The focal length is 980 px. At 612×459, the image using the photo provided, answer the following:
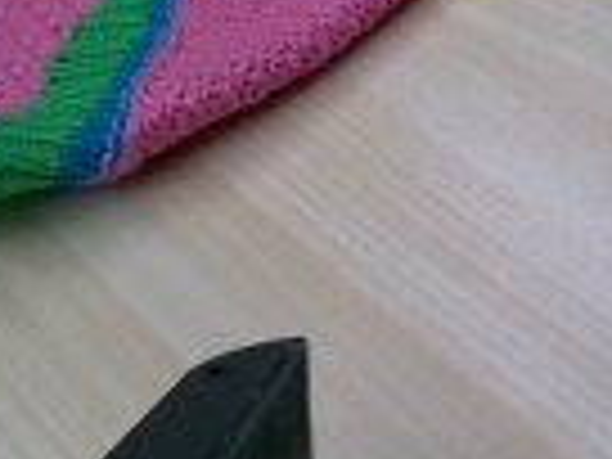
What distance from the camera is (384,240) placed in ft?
0.543

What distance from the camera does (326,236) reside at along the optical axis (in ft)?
0.561

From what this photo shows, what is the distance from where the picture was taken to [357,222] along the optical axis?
17.0cm

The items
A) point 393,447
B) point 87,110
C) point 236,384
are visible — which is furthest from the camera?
point 87,110

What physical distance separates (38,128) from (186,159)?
2.5cm

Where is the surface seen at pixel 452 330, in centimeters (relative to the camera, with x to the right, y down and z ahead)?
(2.3, 1.6, 15.0)

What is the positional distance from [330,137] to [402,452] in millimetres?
65

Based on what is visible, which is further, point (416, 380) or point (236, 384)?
point (416, 380)

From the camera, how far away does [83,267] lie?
0.188 meters

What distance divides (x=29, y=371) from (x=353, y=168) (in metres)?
0.065

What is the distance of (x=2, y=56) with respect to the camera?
8.95 inches

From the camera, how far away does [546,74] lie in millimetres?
173

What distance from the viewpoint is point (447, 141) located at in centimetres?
17.3

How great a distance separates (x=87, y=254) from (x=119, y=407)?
34mm

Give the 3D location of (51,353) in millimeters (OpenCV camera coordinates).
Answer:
(-42, 22, 179)

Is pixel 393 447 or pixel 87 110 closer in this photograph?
pixel 393 447

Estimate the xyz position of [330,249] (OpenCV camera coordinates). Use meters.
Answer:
(0.005, 0.004, 0.169)

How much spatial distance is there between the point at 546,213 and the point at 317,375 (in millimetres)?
45

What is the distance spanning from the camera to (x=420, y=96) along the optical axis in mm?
181

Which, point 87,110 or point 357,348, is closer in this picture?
point 357,348

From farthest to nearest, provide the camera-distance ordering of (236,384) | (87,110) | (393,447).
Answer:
(87,110) → (393,447) → (236,384)

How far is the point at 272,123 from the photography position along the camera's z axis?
7.55 inches
